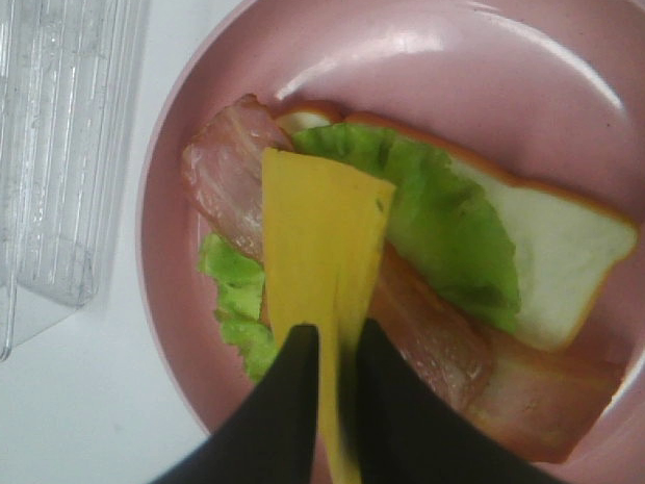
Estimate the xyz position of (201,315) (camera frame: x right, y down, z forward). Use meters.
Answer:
(-0.051, 0.031, 0.220)

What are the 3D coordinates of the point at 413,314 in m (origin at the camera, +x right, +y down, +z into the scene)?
(0.029, 0.023, 0.167)

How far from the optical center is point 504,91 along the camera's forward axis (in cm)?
17.2

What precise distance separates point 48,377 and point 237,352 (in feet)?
0.433

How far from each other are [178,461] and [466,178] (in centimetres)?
20.2

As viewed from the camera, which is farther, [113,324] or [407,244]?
[113,324]

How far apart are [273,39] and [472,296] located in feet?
0.370

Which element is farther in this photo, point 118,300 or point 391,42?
point 118,300

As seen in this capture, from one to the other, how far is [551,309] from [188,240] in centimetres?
13.7

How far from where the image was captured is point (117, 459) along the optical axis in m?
0.280

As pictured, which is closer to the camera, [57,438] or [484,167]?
[484,167]

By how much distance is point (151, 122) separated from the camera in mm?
234

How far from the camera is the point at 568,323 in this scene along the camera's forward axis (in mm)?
163

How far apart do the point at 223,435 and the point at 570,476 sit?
15.1 centimetres

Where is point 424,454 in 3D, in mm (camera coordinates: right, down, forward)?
(13, 28, 69)

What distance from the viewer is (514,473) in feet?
0.208

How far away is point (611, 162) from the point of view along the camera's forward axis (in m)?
0.164

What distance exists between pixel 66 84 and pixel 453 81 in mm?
179

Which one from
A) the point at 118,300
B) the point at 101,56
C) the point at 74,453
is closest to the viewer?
the point at 101,56

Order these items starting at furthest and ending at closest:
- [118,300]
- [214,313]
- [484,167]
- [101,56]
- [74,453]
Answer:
[74,453] > [118,300] > [101,56] > [214,313] > [484,167]

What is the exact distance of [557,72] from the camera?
0.164m

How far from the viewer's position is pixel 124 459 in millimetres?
278

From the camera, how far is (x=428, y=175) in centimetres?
16.6
